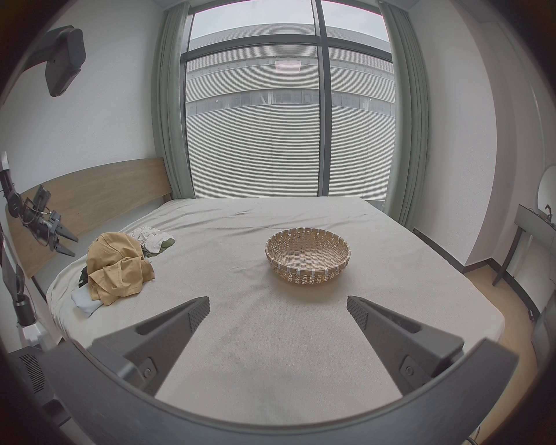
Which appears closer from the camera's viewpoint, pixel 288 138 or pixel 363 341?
pixel 363 341

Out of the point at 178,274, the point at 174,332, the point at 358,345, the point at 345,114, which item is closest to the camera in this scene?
the point at 174,332

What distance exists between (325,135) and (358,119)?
14.79 inches

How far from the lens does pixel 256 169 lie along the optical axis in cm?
143.5

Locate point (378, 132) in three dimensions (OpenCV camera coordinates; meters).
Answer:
(0.959, -0.856, 1.129)

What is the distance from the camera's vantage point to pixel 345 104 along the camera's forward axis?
1068 mm

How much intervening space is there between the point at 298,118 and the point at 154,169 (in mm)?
1473

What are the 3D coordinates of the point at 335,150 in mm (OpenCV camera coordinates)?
(526, -661, 1244)

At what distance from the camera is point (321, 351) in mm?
237

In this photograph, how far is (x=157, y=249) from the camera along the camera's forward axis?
58.0 cm

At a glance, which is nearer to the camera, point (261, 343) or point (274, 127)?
point (261, 343)

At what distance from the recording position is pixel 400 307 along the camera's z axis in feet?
0.971

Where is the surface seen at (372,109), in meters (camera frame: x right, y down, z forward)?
(0.888, -1.059, 1.051)

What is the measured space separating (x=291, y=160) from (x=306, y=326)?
138.7 cm

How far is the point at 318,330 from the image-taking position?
28.4 cm

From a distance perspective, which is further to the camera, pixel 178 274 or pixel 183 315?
pixel 178 274

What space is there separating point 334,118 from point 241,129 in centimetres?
87.6

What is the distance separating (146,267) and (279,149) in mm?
1367

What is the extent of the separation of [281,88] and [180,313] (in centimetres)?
168.6

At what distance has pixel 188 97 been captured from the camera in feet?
3.785

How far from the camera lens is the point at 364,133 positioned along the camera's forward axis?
3.782ft

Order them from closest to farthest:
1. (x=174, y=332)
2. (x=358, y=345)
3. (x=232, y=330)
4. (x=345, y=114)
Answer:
(x=174, y=332) < (x=358, y=345) < (x=232, y=330) < (x=345, y=114)

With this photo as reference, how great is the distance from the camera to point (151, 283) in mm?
410
